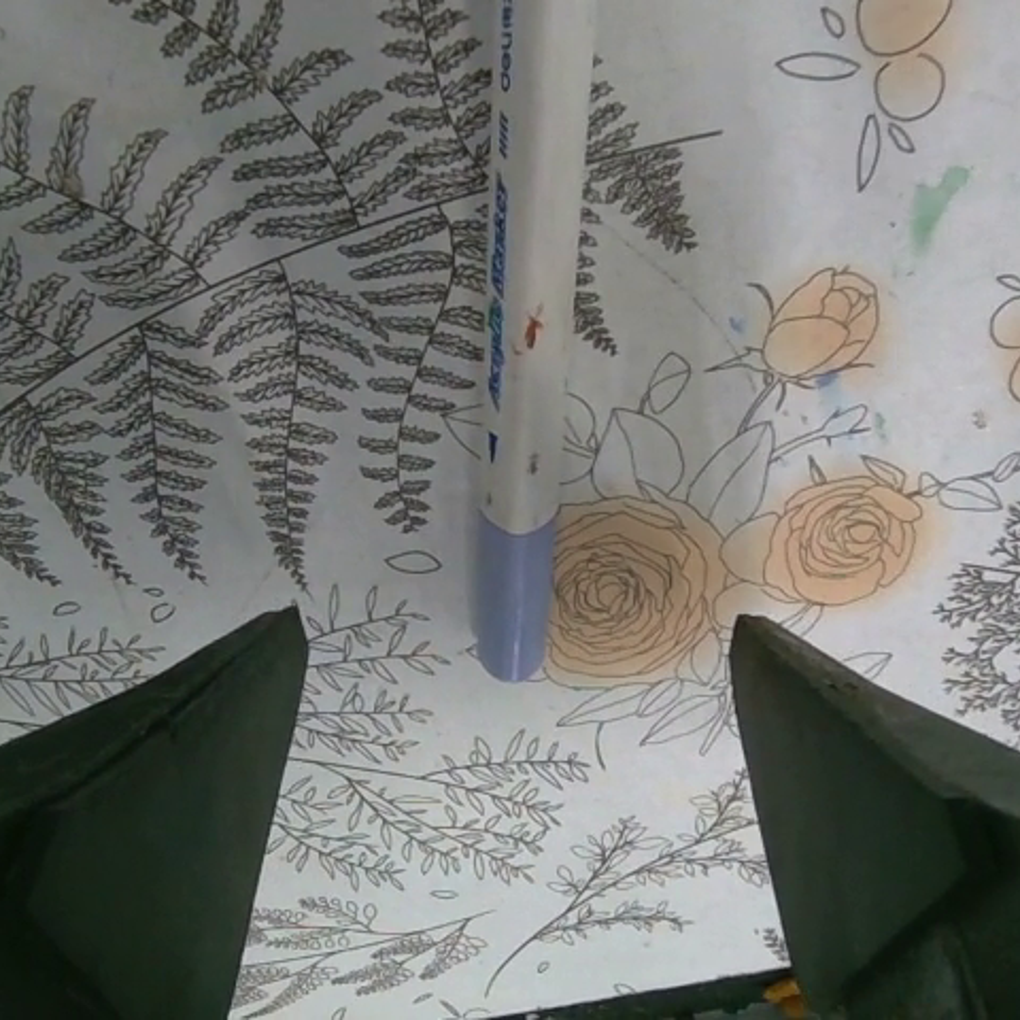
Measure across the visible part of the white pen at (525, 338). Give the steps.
Real span ≈ 1.2 cm
Edge pixels: (489, 336), (570, 342)
Span in pixels = √((570 - 489)² + (342 - 336)²) = 81 px
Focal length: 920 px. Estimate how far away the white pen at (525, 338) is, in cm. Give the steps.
Distance from the camera = focal length · real span / span in pixels = 920 · 1.2 / 81 = 13.6 cm
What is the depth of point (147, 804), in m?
0.089
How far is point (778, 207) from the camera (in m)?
0.134
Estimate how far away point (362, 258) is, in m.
0.135
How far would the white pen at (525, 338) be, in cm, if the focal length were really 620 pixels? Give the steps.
Distance from the camera = focal length · real span / span in pixels = 620 · 1.2 / 81 = 9.2 cm
